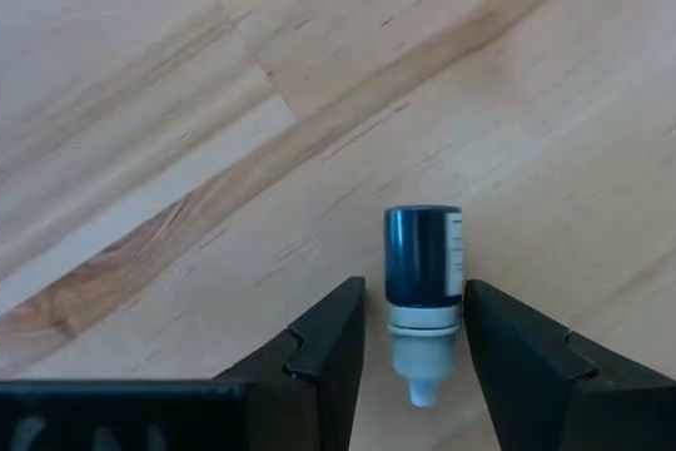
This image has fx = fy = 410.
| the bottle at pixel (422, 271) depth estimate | 0.089 meters |
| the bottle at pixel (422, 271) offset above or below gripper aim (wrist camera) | up: 0.016 meters |
